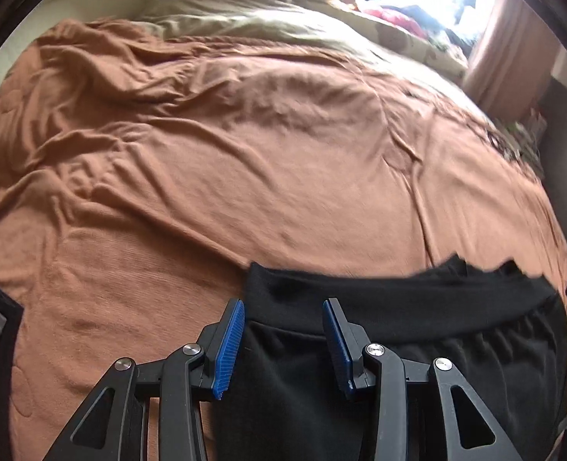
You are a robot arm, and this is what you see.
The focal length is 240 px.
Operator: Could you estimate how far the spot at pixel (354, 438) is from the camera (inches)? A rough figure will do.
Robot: It's about 4 inches away.
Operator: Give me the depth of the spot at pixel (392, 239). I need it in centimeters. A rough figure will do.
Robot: Its depth is about 23 centimeters.
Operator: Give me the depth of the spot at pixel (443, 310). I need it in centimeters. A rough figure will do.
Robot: The camera is 17 centimeters from the spot at pixel (443, 310).
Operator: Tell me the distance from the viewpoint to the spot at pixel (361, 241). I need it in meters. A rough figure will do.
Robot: Estimated at 0.22 meters.
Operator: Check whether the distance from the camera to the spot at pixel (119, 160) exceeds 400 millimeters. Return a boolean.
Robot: false
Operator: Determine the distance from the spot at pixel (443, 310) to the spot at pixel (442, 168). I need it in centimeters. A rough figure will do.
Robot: ~26 centimeters
